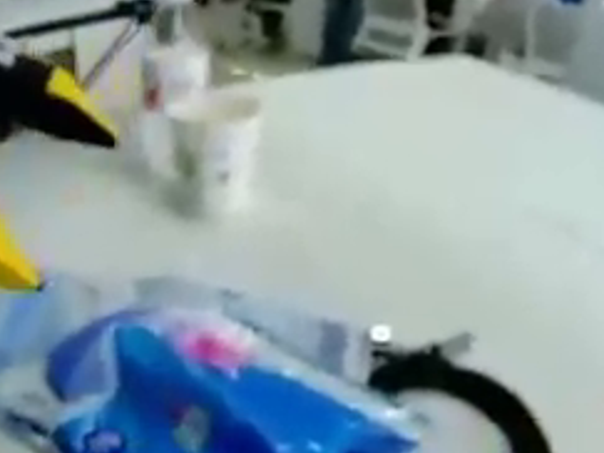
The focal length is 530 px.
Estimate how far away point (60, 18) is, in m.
0.519
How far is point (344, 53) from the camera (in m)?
3.357
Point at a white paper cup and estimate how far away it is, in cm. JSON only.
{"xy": [215, 128], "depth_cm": 35.9}
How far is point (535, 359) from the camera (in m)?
0.287
